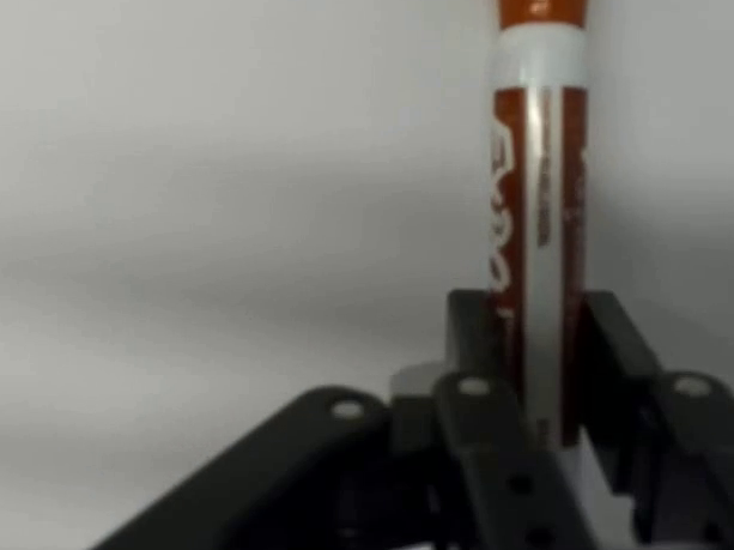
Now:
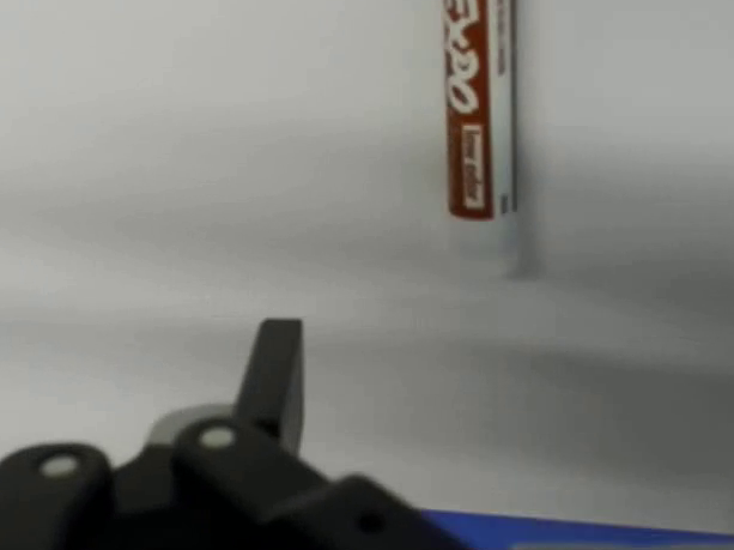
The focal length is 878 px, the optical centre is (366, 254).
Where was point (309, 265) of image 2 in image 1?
hidden
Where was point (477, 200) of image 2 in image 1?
hidden
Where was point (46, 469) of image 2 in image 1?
on the gripper
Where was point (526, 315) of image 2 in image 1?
hidden
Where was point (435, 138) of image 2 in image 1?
hidden
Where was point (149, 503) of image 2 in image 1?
on the gripper
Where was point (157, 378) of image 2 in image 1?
out of view
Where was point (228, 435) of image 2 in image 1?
on the gripper
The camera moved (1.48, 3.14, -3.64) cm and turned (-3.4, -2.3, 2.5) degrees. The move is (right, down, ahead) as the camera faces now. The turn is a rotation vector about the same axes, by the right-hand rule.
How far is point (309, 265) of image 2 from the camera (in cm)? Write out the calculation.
Match in image 1: hidden, so can't triangulate
Estimated depth ≈ 23.9 cm
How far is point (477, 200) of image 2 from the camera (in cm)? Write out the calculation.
Match in image 1: hidden, so can't triangulate
Estimated depth ≈ 22.5 cm
